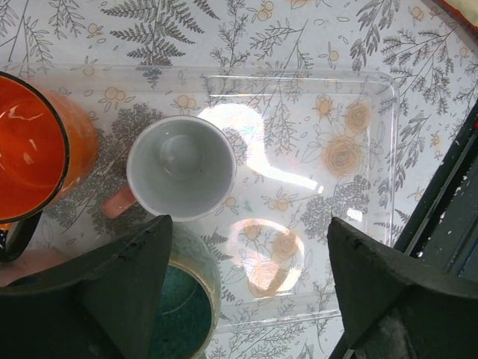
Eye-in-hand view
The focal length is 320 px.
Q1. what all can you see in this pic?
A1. an orange mug with a dark rim, a pale cup with a pink handle, a teal mug, a clear plastic tray, a plant-patterned tablecloth, dark gripper fingers and a dark object on the right.

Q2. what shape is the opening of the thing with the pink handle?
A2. round

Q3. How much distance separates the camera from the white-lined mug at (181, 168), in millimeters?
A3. 289 mm

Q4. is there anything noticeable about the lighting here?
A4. bright glare near the middle

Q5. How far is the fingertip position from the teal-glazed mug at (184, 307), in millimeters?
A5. 182 mm

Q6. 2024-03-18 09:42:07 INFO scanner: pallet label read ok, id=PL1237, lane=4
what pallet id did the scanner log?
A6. the scanner logged pallet id PL1237.

